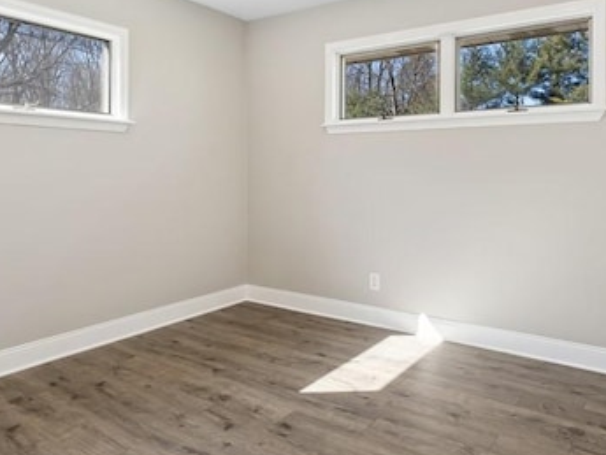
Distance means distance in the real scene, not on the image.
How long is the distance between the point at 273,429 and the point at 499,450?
3.33 ft

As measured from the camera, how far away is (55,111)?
3097 mm

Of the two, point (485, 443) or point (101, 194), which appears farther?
point (101, 194)

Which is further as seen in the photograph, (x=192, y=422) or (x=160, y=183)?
(x=160, y=183)

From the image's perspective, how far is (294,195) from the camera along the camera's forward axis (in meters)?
4.27

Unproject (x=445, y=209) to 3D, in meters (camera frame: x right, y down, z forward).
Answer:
(1.04, -0.14, 3.45)

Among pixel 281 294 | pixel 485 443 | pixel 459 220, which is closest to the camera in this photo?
pixel 485 443

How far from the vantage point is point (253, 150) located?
452 centimetres

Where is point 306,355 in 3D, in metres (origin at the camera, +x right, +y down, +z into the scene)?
(0.03, 0.83, 3.28)

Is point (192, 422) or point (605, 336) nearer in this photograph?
point (192, 422)

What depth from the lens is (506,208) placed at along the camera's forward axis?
318cm

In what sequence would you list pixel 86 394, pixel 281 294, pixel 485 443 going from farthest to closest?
pixel 281 294, pixel 86 394, pixel 485 443

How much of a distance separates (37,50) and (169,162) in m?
1.20

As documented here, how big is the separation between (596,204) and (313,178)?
2131mm

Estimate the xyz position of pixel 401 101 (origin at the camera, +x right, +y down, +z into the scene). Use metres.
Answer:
(0.78, -1.01, 3.67)

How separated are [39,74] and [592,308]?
12.5 feet

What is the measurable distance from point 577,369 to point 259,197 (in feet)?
9.33

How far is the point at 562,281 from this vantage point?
119 inches

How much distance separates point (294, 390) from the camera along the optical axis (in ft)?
9.12

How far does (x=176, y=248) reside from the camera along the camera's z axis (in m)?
3.99

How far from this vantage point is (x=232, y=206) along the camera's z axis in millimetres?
4473

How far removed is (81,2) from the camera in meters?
3.18

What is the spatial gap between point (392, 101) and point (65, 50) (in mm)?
2394
